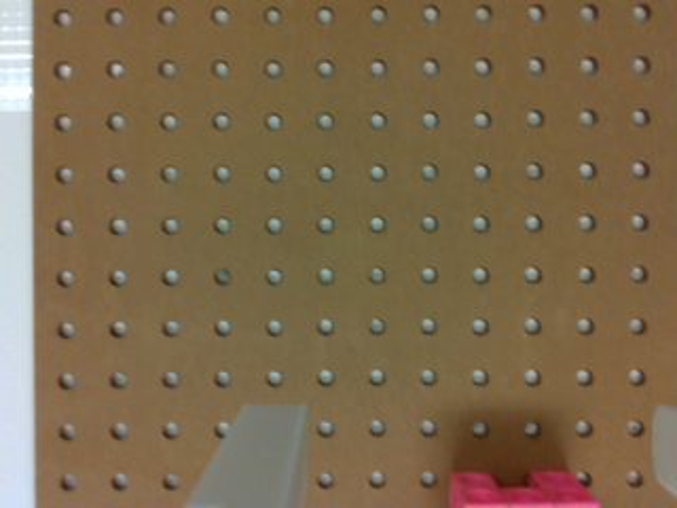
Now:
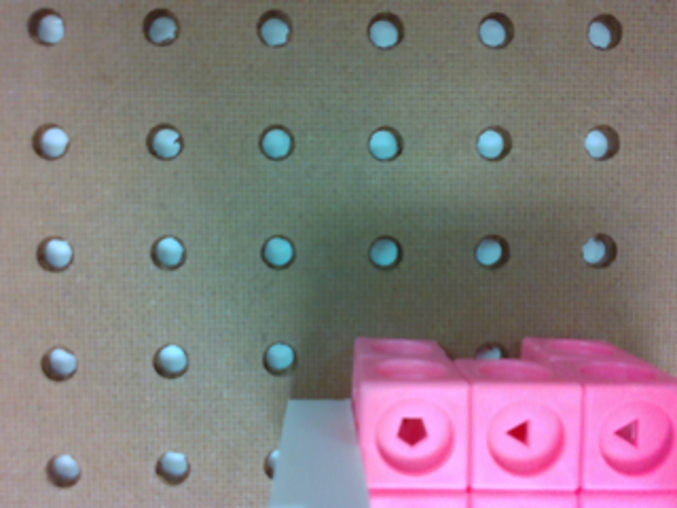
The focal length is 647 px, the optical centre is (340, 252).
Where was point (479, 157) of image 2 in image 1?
[521, 383]
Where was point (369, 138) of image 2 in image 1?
[469, 375]
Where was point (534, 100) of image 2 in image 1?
[547, 357]
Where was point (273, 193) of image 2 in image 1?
[425, 400]
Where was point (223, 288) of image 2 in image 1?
[401, 445]
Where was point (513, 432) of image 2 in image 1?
out of view
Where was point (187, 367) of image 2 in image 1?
[384, 481]
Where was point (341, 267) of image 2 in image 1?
[456, 435]
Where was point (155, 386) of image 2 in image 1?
[370, 490]
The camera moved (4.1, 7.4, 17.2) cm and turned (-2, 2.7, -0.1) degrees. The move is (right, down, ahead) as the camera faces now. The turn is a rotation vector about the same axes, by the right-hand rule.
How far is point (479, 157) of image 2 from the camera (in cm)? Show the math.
In image 1: (521, 383)
Lens distortion: small
Without the rotation = (521, 383) rotated by (2, -2.7, 0.1) degrees = (487, 359)
Disparity in y = 359 - 157 = 202 px
Pixels from centre = 359 - 252 = 107 px
Depth = (focal length * move down - pixels from centre * move ahead) / disparity = (647 * 7.4 - 107 * 17.2) / 202 = (4787.8 - 1840.4) / 202 = 2947.4 / 202 = 14.6 cm
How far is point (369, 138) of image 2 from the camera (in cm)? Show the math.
In image 1: (469, 375)
Lens distortion: small
Without the rotation = (469, 375) rotated by (2, -2.7, 0.1) degrees = (437, 351)
Disparity in y = 351 - 138 = 213 px
Pixels from centre = 351 - 252 = 99 px
Depth = (focal length * move down - pixels from centre * move ahead) / disparity = (647 * 7.4 - 99 * 17.2) / 213 = (4787.8 - 1702.8) / 213 = 3085 / 213 = 14.5 cm
